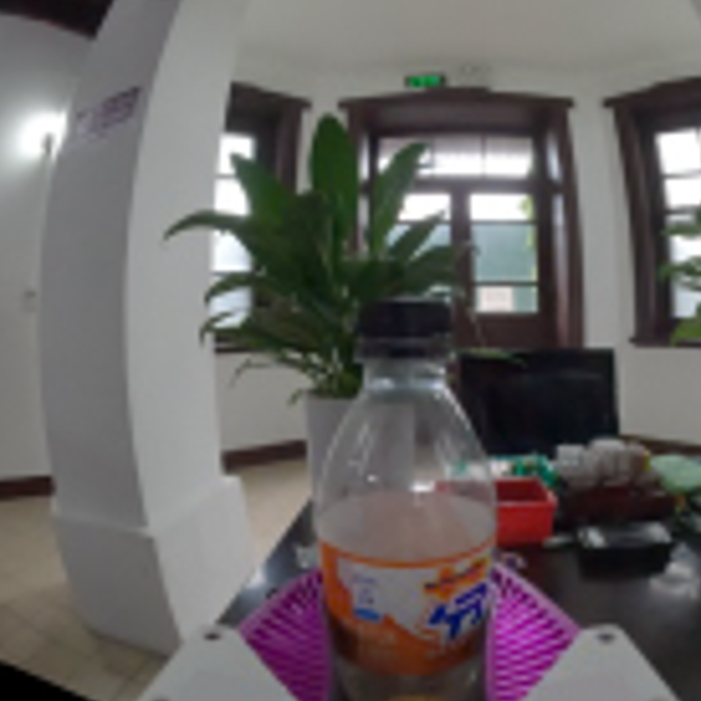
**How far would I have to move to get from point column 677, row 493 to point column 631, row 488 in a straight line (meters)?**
The distance is about 0.07 m.

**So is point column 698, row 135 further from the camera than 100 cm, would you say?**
Yes.

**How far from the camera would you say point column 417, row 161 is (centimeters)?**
Roughly 55 cm.

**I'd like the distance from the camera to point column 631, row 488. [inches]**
About 19 in.

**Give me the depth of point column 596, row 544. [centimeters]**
About 37 cm.

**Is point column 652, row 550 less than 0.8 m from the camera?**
Yes.

